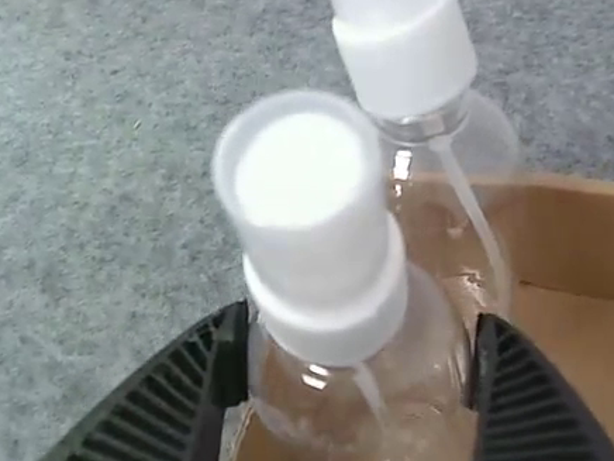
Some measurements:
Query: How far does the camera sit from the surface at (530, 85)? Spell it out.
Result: Ten inches
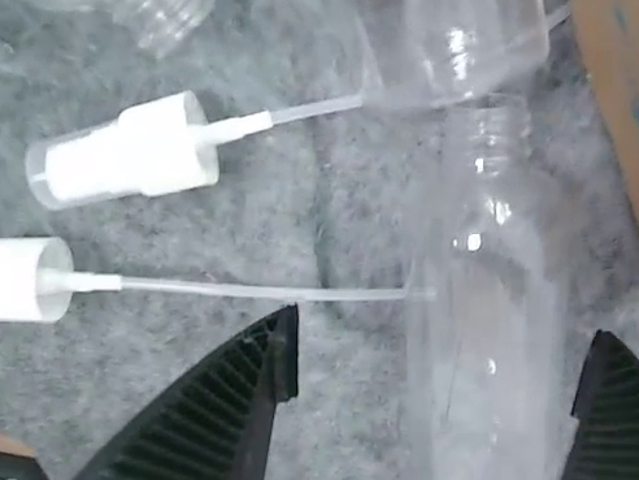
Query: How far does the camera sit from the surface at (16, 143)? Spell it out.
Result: Six inches
